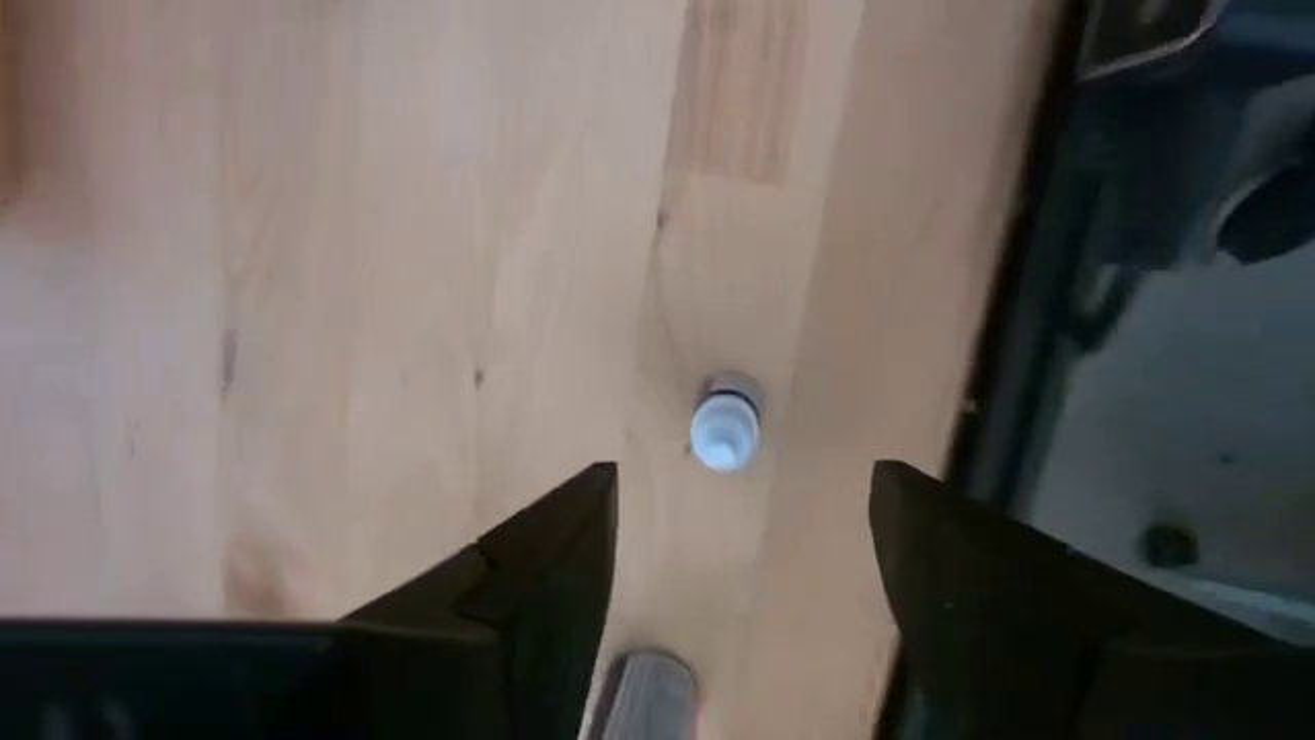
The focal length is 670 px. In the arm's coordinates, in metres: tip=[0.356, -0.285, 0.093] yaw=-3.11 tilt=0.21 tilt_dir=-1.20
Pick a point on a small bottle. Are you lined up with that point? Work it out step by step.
Small bottle: pixel (724, 428)
Going straight down, the gripper lands at: (720, 413)
Gap right in the image ≈ 0.001 m
Gap up in the image ≈ -0.003 m
Image right, in the arm's axes = (cos(yaw), sin(yaw)) = (cos(-3.11), sin(-3.11)) = (-1.000, -0.032)
Image up, in the arm's axes = (-sin(yaw), cos(yaw)) = (0.032, -1.000)
Move = gap right × image right + gap up × image up = 0.001 × (-1.000, -0.032) + (-0.003) × (0.032, -1.000) = (-0.001, 0.003) m
Goal = tip + move = (0.356, -0.285) + (-0.001, 0.003) = (0.355, -0.282) m
Length of the move = √((-0.001)² + 0.003²) = 0.003 m
Lined up (within 0.02 m)? 0.003 < 0.02, so yes
